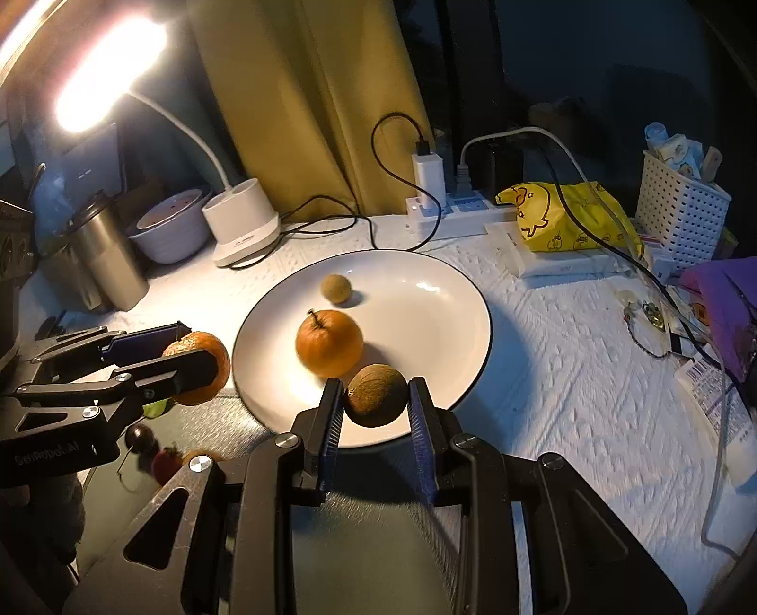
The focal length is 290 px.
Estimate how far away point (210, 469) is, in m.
0.062
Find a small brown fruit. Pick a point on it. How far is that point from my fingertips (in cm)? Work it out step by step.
Where the fingertips would meet: at (377, 390), depth ≈ 12.9 cm
Small brown fruit: at (377, 391), depth ≈ 11.0 cm
Forward = object depth - fingertip depth = 11.0 - 12.9 = -1.9 cm
Right of the fingertips ≈ 0.0 cm
Down from the fingertips ≈ -0.5 cm
Total distance = √(forward² + right² + down²) = √((-1.9)² + 0.0² + (-0.5)²) = 2.0 cm
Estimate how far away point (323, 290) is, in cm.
23.7
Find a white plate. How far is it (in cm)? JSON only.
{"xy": [424, 319], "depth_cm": 21.2}
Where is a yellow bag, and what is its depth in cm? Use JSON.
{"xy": [548, 229], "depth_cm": 20.9}
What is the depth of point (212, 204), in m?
0.350
